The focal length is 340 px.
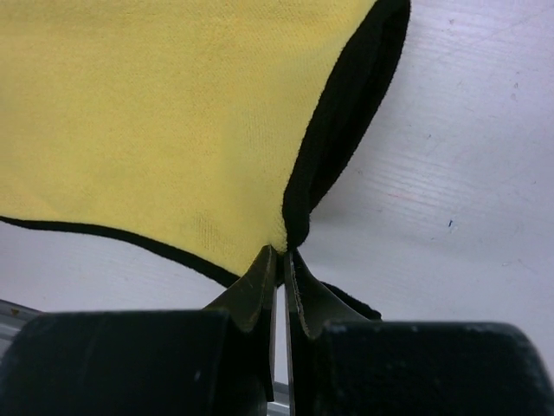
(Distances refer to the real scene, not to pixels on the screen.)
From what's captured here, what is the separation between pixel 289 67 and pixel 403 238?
117 mm

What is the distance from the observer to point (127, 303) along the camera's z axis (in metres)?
0.258

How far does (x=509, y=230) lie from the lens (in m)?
0.192

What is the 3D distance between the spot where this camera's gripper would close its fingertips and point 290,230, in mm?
13

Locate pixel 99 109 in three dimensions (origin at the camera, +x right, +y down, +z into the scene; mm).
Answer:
(-108, -61, 198)

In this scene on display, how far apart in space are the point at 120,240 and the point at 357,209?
158 millimetres

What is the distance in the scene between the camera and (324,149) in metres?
0.184

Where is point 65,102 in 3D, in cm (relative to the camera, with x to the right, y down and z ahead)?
(-13.0, -6.6, 20.0)

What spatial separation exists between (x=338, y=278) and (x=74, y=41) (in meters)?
0.208

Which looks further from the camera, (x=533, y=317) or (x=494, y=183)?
(x=533, y=317)

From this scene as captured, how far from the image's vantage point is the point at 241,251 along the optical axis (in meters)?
0.211

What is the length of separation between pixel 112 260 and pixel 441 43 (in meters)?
0.244

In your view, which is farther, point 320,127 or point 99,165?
point 99,165

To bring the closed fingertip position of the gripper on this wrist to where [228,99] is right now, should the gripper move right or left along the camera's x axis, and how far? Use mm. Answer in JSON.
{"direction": "left", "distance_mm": 29}

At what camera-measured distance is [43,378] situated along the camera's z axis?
0.030m

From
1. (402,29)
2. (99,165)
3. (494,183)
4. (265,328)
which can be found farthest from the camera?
(99,165)

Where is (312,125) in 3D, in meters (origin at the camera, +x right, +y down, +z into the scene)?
(0.015, -0.047, 0.183)

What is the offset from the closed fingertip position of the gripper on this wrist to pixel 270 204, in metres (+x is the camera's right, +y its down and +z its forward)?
(-0.007, -0.023, 0.056)

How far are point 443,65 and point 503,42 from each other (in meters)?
0.027

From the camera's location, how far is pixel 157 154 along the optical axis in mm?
203

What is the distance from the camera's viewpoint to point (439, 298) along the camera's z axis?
0.216m

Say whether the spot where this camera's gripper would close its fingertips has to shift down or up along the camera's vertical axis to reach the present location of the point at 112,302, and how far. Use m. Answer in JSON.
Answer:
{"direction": "down", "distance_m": 0.050}

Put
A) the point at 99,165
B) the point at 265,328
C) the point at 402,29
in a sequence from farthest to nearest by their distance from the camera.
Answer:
1. the point at 99,165
2. the point at 402,29
3. the point at 265,328

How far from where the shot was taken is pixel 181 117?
0.193 meters

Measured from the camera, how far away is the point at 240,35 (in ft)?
0.561

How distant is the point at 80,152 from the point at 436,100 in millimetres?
208
